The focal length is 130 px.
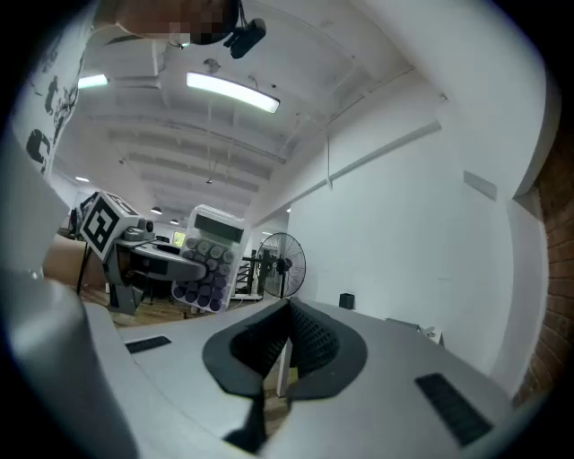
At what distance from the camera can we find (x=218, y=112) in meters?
2.175

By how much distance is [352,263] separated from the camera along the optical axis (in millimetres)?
1195

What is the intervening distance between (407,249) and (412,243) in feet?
0.183

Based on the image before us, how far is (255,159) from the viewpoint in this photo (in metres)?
3.785

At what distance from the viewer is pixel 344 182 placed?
152.8 centimetres

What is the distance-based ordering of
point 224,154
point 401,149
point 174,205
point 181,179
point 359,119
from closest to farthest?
point 401,149, point 359,119, point 224,154, point 181,179, point 174,205

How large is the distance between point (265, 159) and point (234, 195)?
2.512m

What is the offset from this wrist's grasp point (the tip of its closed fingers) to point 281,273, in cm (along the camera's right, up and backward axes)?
(-9.5, -56.6, -165.6)

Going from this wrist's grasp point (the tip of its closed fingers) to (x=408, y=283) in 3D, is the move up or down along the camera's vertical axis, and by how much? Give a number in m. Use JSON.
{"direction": "down", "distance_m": 0.335}

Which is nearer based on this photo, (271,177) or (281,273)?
(281,273)

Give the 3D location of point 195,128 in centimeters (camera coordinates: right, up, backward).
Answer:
(-200.9, 215.2, -220.2)

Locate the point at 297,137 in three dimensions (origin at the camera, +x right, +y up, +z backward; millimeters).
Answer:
(196, 2072, -2771)

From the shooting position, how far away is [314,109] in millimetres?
1952

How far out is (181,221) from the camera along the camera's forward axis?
5.484 m

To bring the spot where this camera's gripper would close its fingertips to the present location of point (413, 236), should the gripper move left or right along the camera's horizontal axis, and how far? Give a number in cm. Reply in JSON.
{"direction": "right", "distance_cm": 90.4}

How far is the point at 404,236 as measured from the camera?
0.830 meters

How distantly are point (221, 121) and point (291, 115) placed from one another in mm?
1561

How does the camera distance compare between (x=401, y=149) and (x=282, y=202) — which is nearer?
(x=401, y=149)

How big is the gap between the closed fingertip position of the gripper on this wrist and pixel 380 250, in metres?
1.165

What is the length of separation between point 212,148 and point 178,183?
2739 mm

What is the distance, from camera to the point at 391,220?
37.50 inches

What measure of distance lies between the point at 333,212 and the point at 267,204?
2.594m

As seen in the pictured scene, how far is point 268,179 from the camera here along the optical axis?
4461 mm

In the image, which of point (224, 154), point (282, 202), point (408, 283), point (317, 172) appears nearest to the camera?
point (408, 283)

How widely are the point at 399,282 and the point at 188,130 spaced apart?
4143 mm

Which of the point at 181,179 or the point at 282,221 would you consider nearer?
the point at 282,221

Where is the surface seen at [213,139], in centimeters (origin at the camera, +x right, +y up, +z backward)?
(-193.5, 229.0, -287.9)
